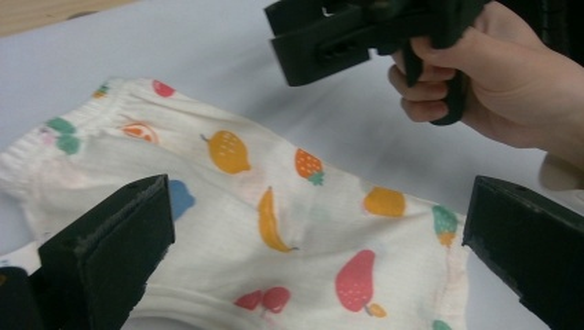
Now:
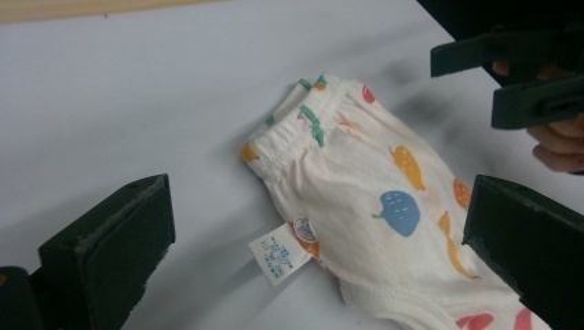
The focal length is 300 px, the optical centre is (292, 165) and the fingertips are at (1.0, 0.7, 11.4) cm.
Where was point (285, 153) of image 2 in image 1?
[22, 171]
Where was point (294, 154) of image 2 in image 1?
[30, 170]
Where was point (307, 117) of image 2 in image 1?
[55, 129]
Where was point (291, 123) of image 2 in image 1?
[29, 139]
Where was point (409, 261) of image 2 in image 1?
[177, 251]
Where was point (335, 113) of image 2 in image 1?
[117, 116]
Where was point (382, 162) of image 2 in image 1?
[151, 156]
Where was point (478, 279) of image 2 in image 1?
[294, 251]
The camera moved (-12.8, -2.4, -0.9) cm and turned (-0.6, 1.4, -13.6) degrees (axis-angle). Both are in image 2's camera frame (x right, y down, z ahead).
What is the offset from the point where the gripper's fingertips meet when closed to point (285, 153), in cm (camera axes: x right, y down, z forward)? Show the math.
Match in image 1: (22, 171)
Lens distortion: small
Without the rotation = (22, 171) rotated by (0.6, -1.4, 13.6) degrees = (15, 102)
Shift in x = 15 − 285 = -270 px
Pixels from centre = 15 − 292 = -277 px
Depth = (focal length × move right − pixels from centre × move ahead) / shift = (300 × (-12.8) − (-277) × (-0.9)) / (-270) = (-3840 − 249.3) / (-270) = -4089.3 / (-270) = 15.1 cm
Right of the camera = (x − centre x) × depth / focal length = (285 − 292) × 15.1 / 300 = -0.4 cm
Down from the camera = (y − centre y) × depth / focal length = (153 − 165) × 15.1 / 300 = -0.6 cm
From the fingertips = (right, down, depth) − fingertips = (-0.4, -0.6, 15.1) − (1.0, 0.7, 11.4) = (-1.4, -1.3, 3.7) cm
Would closing now pinch that exact spot? no
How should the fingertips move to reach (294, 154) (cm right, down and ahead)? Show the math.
Match in image 1: (30, 170)
Lens distortion: small
Without the rotation = (30, 170) rotated by (0.6, -1.4, 13.6) degrees = (23, 103)
Shift in x = 23 − 294 = -271 px
Pixels from centre = 23 − 292 = -269 px
Depth = (focal length × move right − pixels from centre × move ahead) / shift = (300 × (-12.8) − (-269) × (-0.9)) / (-271) = (-3840 − 242.1) / (-271) = -4082.1 / (-271) = 15.1 cm
Right of the camera = (x − centre x) × depth / focal length = (294 − 292) × 15.1 / 300 = 0.1 cm
Down from the camera = (y − centre y) × depth / focal length = (154 − 165) × 15.1 / 300 = -0.6 cm
From the fingertips = (right, down, depth) − fingertips = (0.1, -0.6, 15.1) − (1.0, 0.7, 11.4) = (-0.9, -1.3, 3.7) cm
Would closing now pinch that exact spot? no
